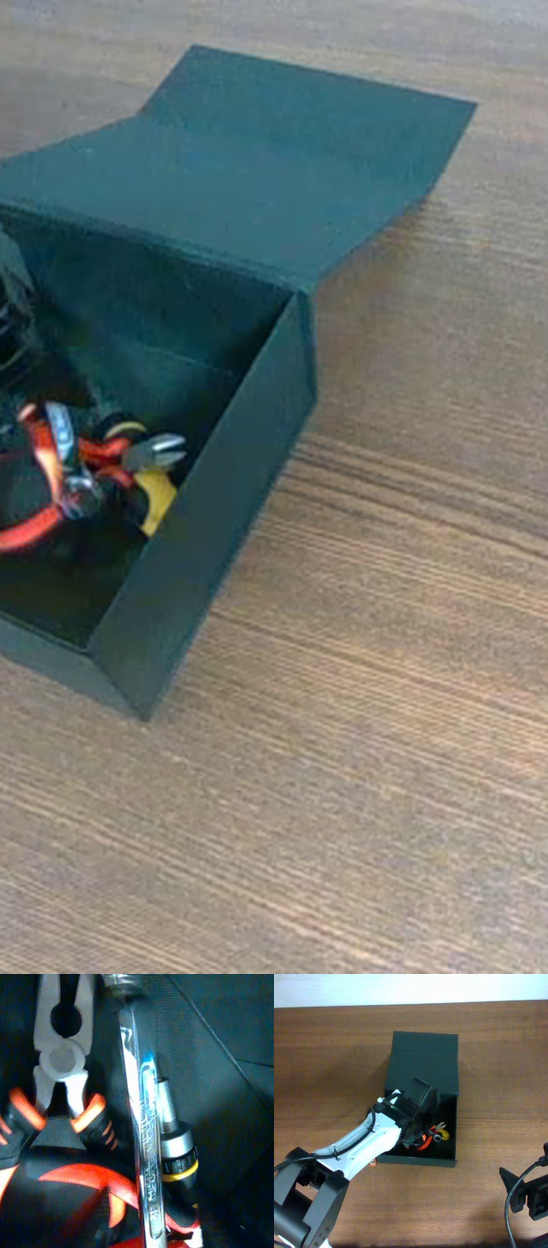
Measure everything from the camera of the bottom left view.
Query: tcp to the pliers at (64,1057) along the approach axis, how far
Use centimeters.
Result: roughly 2.4 cm
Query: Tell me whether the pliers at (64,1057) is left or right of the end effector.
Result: left
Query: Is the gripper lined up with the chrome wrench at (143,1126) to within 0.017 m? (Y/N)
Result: N
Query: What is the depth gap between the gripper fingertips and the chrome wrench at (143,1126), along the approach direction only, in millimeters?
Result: roughly 7 mm
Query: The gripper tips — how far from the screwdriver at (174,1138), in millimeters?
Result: roughly 31 mm
